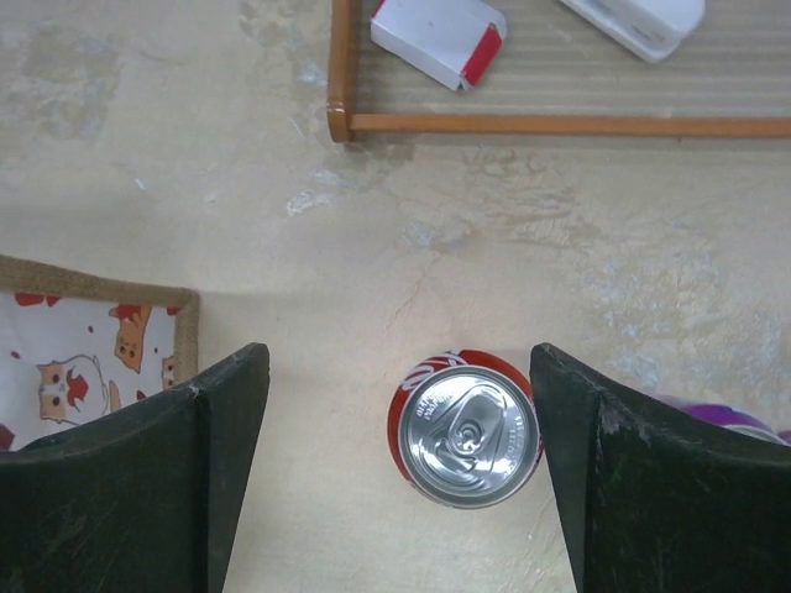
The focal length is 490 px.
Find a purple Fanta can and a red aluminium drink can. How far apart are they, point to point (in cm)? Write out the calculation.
Purple Fanta can: pixel (737, 419), depth ≈ 18.9 cm
Red aluminium drink can: pixel (462, 423), depth ≈ 18.6 cm
Offset in the image plane ≈ 10.9 cm
Depth offset = 18.9 - 18.6 = 0.3 cm
Straight-line distance = sqrt(offset in the image plane^2 + depth offset^2) = sqrt(10.9^2 + 0.3^2) = 10.9 cm
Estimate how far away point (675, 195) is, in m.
0.305
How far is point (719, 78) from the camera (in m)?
0.309
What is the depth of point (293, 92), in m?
0.328
